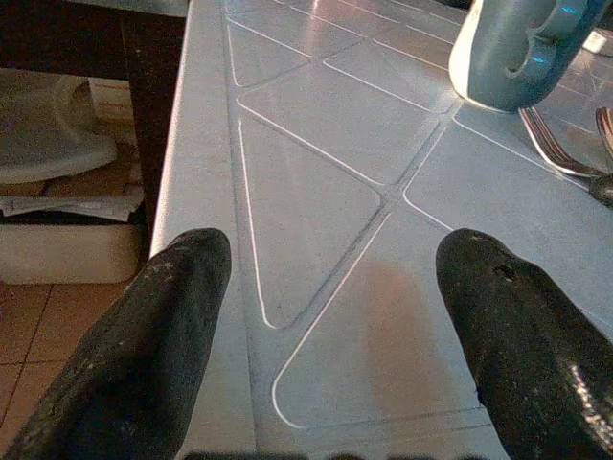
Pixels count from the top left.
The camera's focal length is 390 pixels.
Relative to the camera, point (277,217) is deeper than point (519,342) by 7.7 cm.
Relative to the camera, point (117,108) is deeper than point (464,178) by 64.4 cm.
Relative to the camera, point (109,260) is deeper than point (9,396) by 15.3 cm.
